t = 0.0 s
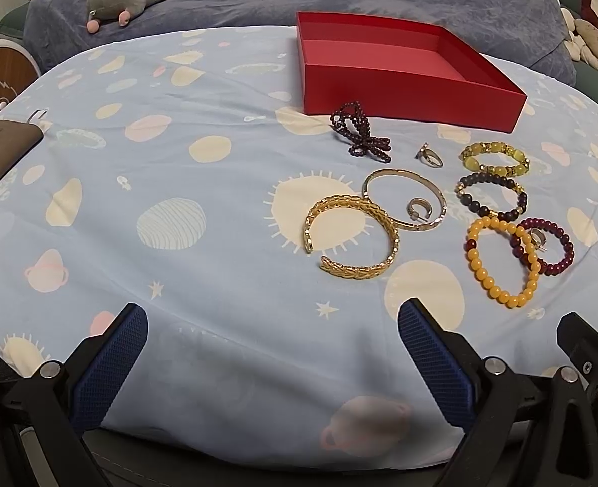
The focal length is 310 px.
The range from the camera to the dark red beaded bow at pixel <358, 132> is 9.9 inches.
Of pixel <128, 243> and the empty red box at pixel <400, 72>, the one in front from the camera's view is pixel <128, 243>.
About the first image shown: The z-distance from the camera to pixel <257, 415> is 4.9 inches.
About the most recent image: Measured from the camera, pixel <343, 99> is 9.9 inches away.
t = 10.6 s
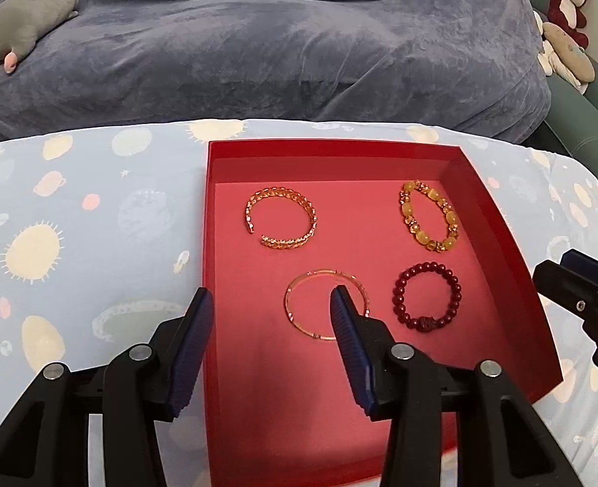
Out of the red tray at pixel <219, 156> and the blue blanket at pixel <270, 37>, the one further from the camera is the blue blanket.
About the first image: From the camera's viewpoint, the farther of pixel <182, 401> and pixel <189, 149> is pixel <189, 149>.
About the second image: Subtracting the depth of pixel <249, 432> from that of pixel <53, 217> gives 2.1 inches.
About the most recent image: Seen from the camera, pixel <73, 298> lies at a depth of 7.4 inches.
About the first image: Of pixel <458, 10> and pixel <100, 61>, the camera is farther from pixel <458, 10>.
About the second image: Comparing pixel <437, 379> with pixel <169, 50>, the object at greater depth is pixel <169, 50>.
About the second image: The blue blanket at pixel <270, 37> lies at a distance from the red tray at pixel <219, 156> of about 21.2 inches.
